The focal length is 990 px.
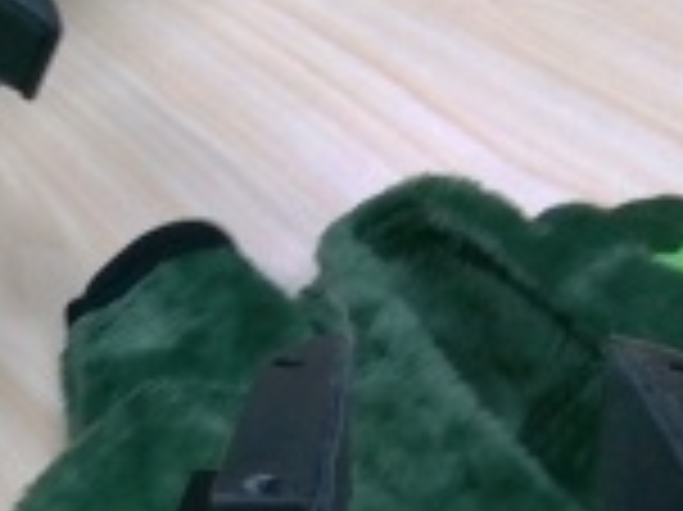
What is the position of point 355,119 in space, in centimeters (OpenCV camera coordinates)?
(0.5, -4.1, 30.4)

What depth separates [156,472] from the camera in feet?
0.585

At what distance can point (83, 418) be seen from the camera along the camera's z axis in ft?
0.697

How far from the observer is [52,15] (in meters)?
0.184

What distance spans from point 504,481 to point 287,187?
0.133 metres

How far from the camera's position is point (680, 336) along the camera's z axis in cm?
18.5

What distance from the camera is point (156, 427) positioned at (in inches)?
7.43

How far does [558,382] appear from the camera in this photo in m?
0.223

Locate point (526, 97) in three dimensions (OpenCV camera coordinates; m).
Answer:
(0.056, -0.047, 0.301)

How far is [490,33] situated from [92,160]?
0.132 m

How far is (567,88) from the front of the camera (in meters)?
0.301

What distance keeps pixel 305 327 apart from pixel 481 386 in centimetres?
4.9

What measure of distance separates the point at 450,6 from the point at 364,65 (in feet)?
0.129

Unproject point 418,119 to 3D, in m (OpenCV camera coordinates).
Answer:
(0.024, -0.040, 0.300)

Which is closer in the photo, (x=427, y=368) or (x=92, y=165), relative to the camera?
(x=427, y=368)

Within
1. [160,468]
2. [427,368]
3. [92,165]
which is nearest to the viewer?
[160,468]

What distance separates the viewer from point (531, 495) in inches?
7.02

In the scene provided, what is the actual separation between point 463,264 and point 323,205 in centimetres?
5.4

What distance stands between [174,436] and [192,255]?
4.8 cm

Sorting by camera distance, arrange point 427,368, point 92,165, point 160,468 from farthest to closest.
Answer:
point 92,165
point 427,368
point 160,468

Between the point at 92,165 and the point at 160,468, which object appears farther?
the point at 92,165

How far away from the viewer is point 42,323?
267mm
